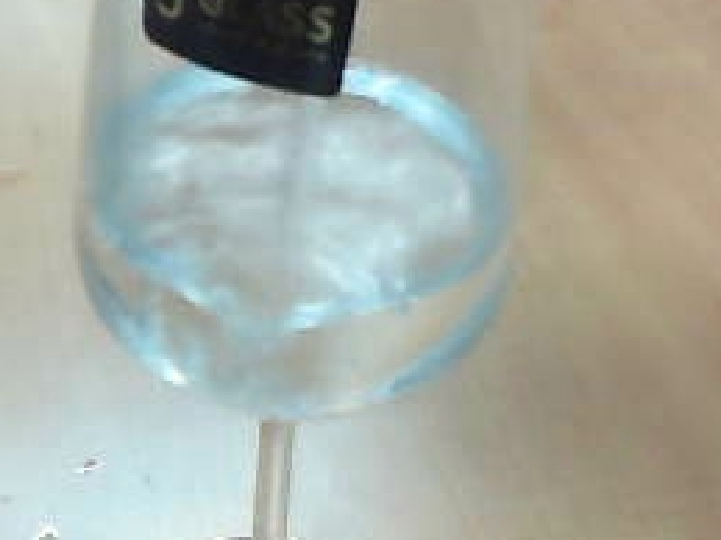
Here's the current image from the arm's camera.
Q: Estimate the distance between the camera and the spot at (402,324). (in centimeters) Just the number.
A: 19.8
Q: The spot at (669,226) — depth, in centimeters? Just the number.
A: 47.0
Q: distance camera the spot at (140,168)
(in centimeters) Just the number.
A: 18.8
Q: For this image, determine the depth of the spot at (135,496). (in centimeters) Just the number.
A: 35.3
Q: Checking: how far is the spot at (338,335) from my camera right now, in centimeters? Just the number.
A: 19.6
